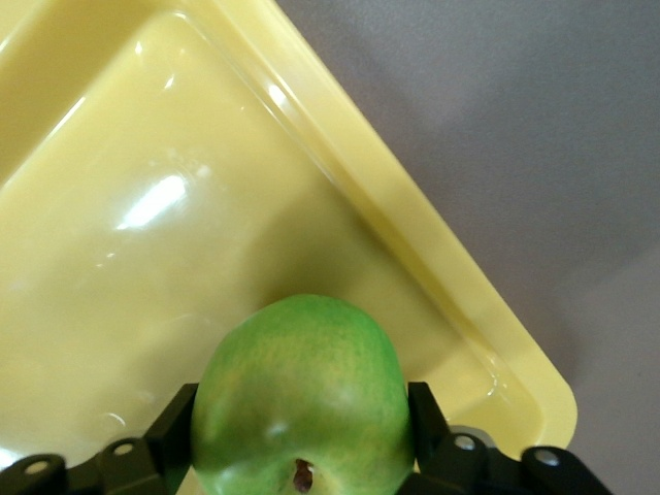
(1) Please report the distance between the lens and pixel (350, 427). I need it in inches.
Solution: approx. 4.6 inches
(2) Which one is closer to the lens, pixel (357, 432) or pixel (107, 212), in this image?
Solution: pixel (357, 432)
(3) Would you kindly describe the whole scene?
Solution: A green apple sits between the black fingers of a gripper at the bottom of the view. Behind it is a glossy yellow tray with a rounded corner, resting on a plain grey surface. Bright reflections of light show on the tray.
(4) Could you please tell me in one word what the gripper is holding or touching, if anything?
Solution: Apple
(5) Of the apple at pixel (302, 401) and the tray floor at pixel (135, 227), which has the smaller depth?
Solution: the apple
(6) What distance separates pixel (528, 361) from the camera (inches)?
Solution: approx. 5.9 inches
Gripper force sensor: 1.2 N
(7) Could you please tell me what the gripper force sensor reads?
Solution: 1.2 N
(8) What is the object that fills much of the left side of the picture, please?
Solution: It is a shiny yellow tray with a raised rim.
